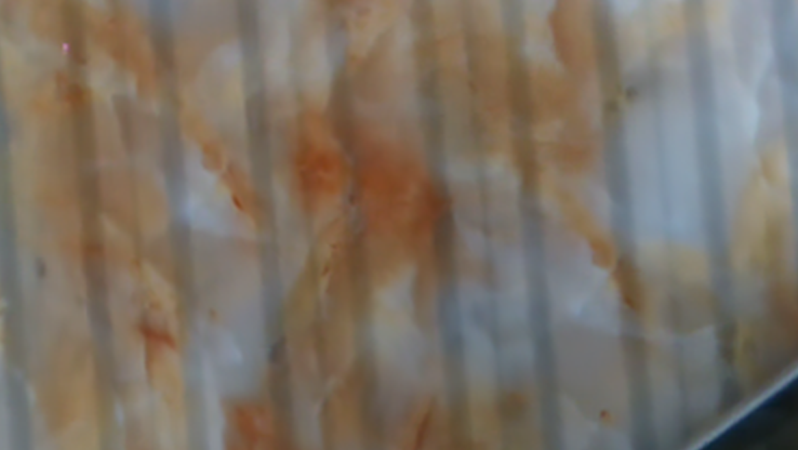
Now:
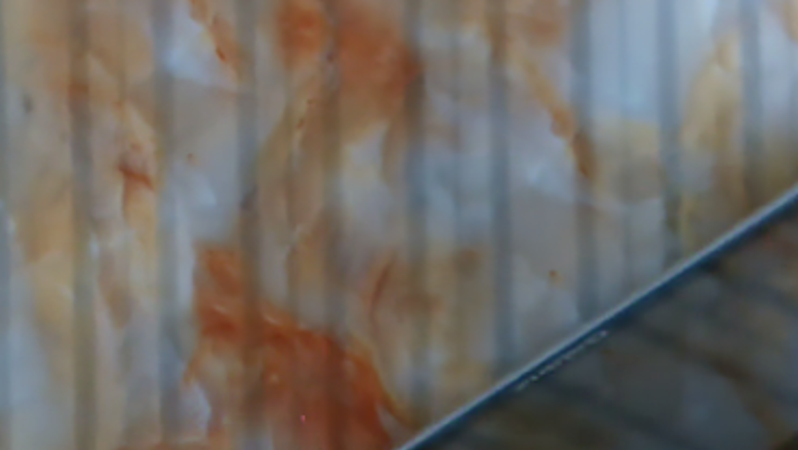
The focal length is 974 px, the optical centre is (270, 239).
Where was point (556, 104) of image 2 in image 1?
[595, 233]
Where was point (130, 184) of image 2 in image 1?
[152, 345]
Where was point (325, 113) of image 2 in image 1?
[350, 258]
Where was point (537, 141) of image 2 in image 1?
[577, 273]
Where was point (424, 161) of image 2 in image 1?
[459, 301]
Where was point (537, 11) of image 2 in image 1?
[567, 137]
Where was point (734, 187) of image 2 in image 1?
[791, 309]
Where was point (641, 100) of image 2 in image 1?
[685, 223]
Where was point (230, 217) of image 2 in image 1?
[258, 373]
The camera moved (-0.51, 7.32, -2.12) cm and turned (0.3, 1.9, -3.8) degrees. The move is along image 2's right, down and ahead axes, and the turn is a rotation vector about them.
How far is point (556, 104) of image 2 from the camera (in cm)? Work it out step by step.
Match in image 1: (595, 233)
Lens distortion: small
Corrected for the turn = (595, 233) rotated by (-0.3, -1.9, 3.8) degrees = (559, 258)
Disparity in y = 258 - 104 = 154 px
Pixels from centre = 258 - 239 = 19 px
Depth = (focal length * move down - pixels from centre * move ahead) / disparity = (974 * 7.32 - 19 * (-2.12)) / 154 = (7129.68 - (-40.28)) / 154 = 7169.96 / 154 = 46.6 cm
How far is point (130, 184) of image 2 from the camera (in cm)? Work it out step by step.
Match in image 1: (152, 345)
Lens distortion: small
Corrected for the turn = (152, 345) rotated by (-0.3, -1.9, 3.8) degrees = (112, 341)
Disparity in y = 341 - 184 = 157 px
Pixels from centre = 341 - 239 = 102 px
Depth = (focal length * move down - pixels from centre * move ahead) / disparity = (974 * 7.32 - 102 * (-2.12)) / 157 = (7129.68 - (-216.24)) / 157 = 7345.92 / 157 = 46.8 cm
